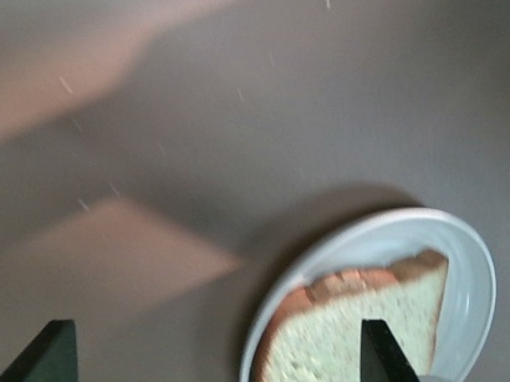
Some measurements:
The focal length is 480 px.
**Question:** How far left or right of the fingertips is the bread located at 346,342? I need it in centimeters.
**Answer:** Estimate: 7.4 centimeters right.

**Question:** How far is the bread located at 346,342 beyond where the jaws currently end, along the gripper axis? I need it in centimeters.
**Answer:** Something like 15.0 centimeters.

